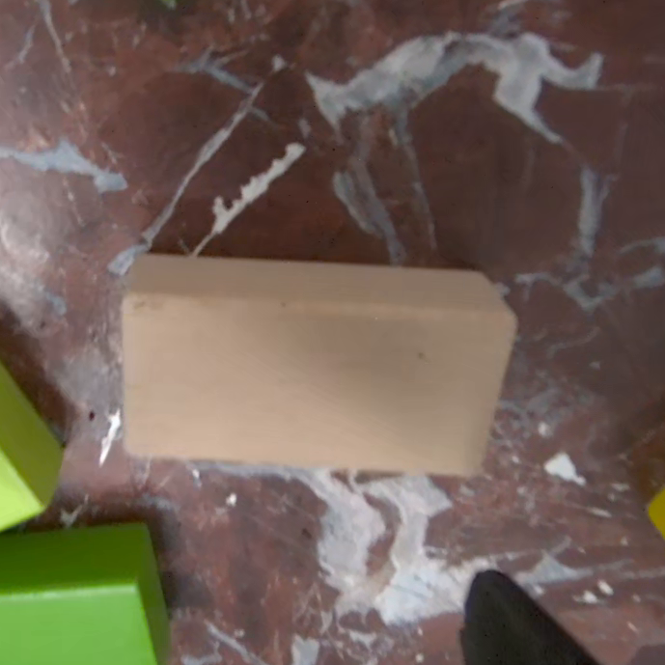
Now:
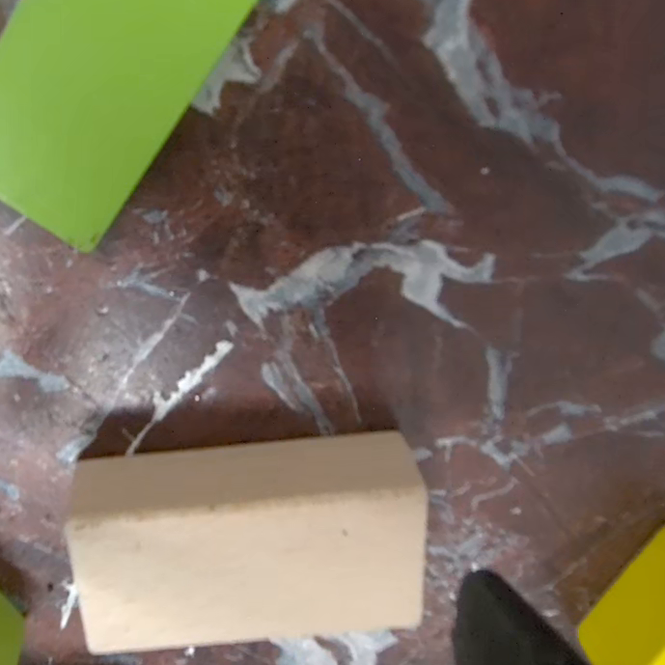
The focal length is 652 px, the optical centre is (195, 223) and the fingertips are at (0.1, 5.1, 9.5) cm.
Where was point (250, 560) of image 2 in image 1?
[312, 374]
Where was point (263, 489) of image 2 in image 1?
[336, 294]
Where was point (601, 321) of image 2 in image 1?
out of view
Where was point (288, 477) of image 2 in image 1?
[361, 288]
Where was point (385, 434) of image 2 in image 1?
[462, 263]
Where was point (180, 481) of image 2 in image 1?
[246, 279]
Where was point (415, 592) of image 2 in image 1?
[479, 448]
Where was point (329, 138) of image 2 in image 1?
out of view
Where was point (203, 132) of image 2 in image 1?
out of view
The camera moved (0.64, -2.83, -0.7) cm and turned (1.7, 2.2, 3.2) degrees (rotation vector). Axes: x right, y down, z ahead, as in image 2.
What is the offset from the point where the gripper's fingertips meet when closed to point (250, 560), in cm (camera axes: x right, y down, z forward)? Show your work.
In image 1: (312, 374)
Lens distortion: small
Without the rotation = (312, 374) rotated by (-1.7, -2.2, -3.2) degrees = (296, 387)
Parallax in y = 387 - 560 = -173 px
Pixels from centre = 387 - 223 = 164 px
Depth = (focal length · move down - pixels from centre · move ahead) / parallax = (652 · (-2.83) - 164 · (-0.7)) / (-173) = (-1845.16 - (-114.8)) / (-173) = -1730.36 / (-173) = 10.0 cm
Right of the camera ≈ 0.9 cm
Down from the camera ≈ 4.9 cm
From the fingertips = (right, down, depth) - fingertips = (0.9, 4.9, 10.0) - (0.1, 5.1, 9.5) = (0.8, -0.2, 0.5) cm
Between the fingers? maybe
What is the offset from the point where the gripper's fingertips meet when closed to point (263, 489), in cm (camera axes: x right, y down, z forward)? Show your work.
In image 1: (336, 294)
Lens distortion: small
Without the rotation = (336, 294) rotated by (-1.7, -2.2, -3.2) degrees = (315, 306)
Parallax in y = 306 - 489 = -183 px
Pixels from centre = 306 - 223 = 83 px
Depth = (focal length · move down - pixels from centre · move ahead) / parallax = (652 · (-2.83) - 83 · (-0.7)) / (-183) = (-1845.16 - (-58.1)) / (-183) = -1787.06 / (-183) = 9.8 cm
Right of the camera ≈ 1.0 cm
Down from the camera ≈ 3.7 cm
From the fingertips = (right, down, depth) - fingertips = (1.0, 3.7, 9.8) - (0.1, 5.1, 9.5) = (0.9, -1.4, 0.3) cm
Between the fingers? maybe
